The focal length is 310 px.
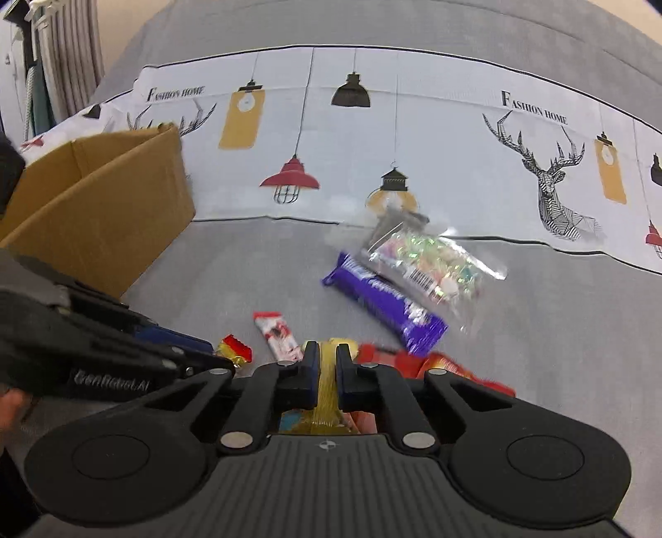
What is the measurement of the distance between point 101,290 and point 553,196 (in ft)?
1.894

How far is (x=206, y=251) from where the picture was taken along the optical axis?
33.2cm

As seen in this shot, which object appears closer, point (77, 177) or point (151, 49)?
point (77, 177)

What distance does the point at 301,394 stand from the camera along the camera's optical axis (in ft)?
0.298

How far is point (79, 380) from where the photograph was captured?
77mm

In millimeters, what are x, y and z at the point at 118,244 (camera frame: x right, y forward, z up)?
(-220, 266, 36)

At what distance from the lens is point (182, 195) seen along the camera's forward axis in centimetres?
35.7

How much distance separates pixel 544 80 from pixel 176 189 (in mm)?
601

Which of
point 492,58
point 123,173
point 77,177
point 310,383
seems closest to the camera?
point 310,383

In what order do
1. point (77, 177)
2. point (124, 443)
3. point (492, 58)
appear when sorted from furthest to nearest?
point (77, 177) → point (492, 58) → point (124, 443)

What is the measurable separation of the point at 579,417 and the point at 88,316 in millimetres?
351

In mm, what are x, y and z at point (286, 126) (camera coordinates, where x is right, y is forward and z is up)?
(-64, 415, 225)

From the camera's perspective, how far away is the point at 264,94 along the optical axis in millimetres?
422

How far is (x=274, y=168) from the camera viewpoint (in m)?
0.409

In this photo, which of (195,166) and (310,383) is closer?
(310,383)

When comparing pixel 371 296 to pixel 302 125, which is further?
pixel 302 125

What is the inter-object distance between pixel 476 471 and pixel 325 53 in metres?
0.541

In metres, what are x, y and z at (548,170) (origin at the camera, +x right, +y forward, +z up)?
(0.325, 0.357, 0.162)

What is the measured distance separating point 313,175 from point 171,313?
25.3 centimetres

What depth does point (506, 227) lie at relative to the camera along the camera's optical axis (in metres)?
0.339

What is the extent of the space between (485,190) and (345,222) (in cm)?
19.5

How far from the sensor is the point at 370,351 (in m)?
0.214

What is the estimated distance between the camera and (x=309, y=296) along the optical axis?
10.81 inches
